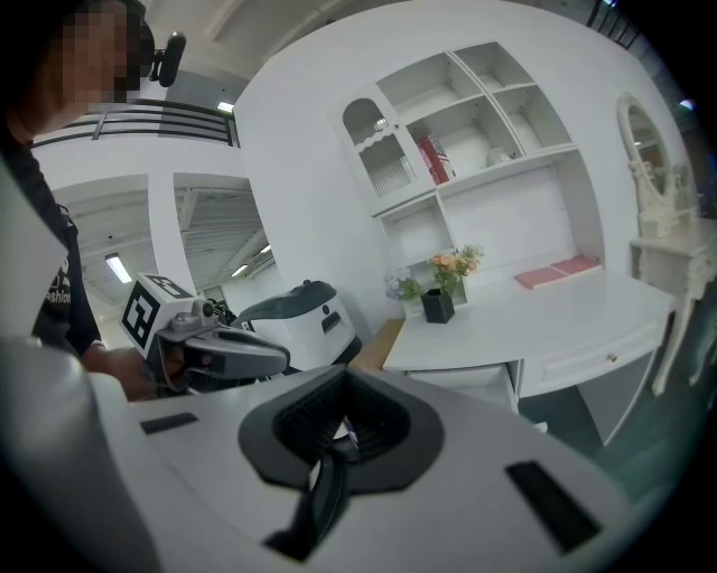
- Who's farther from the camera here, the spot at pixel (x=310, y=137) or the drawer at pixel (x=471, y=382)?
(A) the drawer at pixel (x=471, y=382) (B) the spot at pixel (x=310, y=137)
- B
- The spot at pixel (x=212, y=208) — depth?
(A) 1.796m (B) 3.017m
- A
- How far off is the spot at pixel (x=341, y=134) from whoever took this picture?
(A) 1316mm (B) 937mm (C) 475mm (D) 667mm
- D
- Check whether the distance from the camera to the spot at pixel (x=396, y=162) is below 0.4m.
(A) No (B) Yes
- A
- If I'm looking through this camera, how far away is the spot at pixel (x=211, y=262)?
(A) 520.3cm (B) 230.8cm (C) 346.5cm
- C
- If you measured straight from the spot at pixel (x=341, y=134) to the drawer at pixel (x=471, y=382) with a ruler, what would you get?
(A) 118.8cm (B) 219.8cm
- A
